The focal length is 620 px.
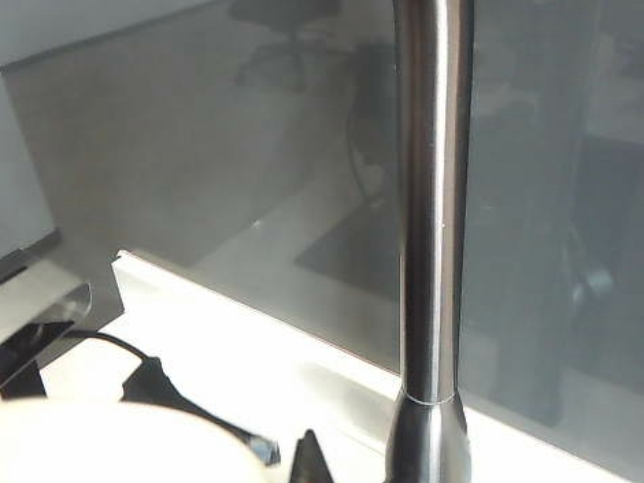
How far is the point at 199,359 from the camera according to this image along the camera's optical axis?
1.669 ft

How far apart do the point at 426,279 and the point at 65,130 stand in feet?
1.273

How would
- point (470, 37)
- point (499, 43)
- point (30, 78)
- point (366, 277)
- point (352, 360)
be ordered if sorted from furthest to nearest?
point (30, 78), point (352, 360), point (366, 277), point (499, 43), point (470, 37)

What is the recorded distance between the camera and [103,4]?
39.9 centimetres

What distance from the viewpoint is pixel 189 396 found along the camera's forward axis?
0.476 meters

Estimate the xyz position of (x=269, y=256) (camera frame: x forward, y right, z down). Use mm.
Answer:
(415, -35, 10)

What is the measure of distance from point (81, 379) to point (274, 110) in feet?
0.956

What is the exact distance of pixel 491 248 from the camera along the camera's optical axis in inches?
11.80

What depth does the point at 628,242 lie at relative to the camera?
256 millimetres

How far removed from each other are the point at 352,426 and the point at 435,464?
158 millimetres

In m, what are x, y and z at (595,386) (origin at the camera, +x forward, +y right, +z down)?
(0.304, 0.132, 0.070)

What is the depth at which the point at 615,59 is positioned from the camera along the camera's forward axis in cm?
22.3

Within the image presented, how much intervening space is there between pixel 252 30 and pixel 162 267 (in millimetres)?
254

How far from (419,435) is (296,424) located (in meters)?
0.190

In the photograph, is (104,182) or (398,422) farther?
(104,182)

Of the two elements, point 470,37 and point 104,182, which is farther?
point 104,182

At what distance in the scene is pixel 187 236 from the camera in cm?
46.8

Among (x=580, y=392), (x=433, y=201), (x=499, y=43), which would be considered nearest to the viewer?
(x=433, y=201)

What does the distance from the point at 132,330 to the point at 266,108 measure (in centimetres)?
28.6

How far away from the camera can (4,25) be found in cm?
49.4

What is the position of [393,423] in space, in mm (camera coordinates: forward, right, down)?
(277, 32, 80)

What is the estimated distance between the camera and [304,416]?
44.7 centimetres

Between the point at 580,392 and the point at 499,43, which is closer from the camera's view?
the point at 499,43
